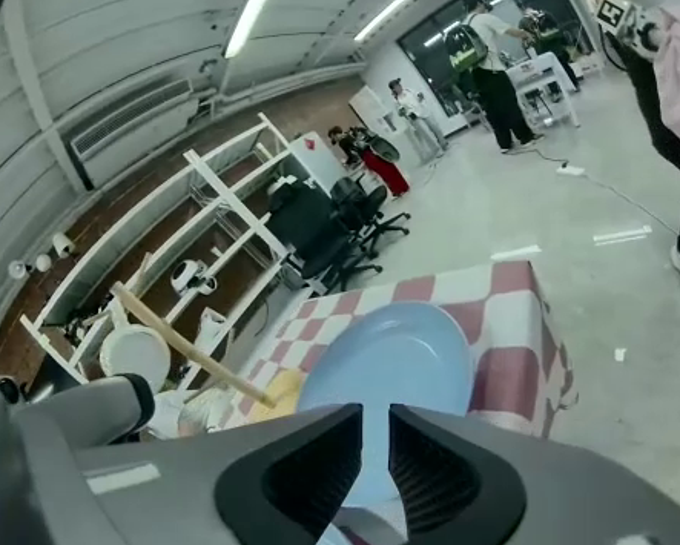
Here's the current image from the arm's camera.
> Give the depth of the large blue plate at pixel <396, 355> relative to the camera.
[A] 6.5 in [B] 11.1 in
B
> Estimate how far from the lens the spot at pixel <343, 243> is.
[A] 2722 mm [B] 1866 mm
B
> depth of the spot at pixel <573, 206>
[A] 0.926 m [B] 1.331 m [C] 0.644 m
A
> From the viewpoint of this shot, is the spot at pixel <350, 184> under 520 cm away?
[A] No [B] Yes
B
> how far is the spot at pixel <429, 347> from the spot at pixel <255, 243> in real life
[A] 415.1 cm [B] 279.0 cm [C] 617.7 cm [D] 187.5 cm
B
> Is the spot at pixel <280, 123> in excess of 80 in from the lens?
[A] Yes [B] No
A
